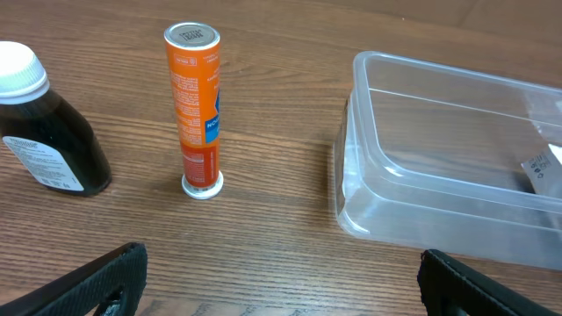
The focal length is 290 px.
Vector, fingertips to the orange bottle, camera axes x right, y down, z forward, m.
(-0.044, -0.094, 0.046)
